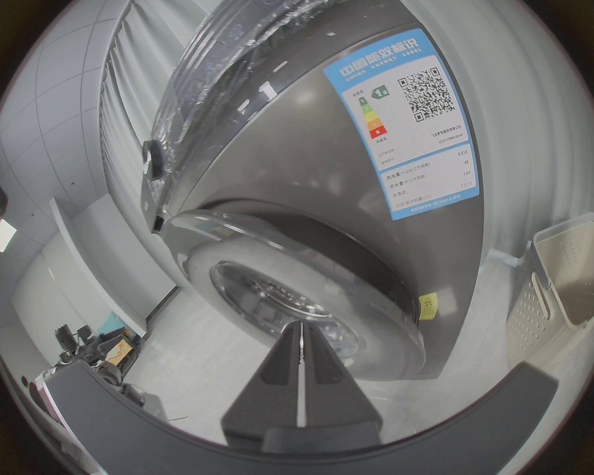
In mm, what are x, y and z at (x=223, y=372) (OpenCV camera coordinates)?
(-441, 819, 727)

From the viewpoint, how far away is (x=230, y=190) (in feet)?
0.505

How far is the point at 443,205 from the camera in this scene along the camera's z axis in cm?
8.6

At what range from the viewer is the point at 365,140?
86 millimetres

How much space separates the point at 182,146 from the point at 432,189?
0.224 meters

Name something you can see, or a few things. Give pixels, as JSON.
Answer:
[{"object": "basket", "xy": [557, 284]}, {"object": "door", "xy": [291, 297]}]

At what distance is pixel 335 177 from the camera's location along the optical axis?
10.9cm

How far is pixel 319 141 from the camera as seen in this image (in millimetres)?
97

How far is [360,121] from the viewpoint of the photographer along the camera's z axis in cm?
8.0

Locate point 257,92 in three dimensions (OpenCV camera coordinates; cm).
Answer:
(-2.7, -10.0, 8.6)

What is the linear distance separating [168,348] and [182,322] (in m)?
0.394

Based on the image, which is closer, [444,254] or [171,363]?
[444,254]

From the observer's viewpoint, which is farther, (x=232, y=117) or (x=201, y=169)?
(x=201, y=169)

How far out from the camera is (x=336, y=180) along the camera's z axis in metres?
0.110

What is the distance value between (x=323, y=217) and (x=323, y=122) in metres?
0.074

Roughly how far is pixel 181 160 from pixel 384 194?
205 millimetres

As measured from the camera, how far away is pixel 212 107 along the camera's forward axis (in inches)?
3.87

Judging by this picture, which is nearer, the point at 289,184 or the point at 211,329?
the point at 289,184
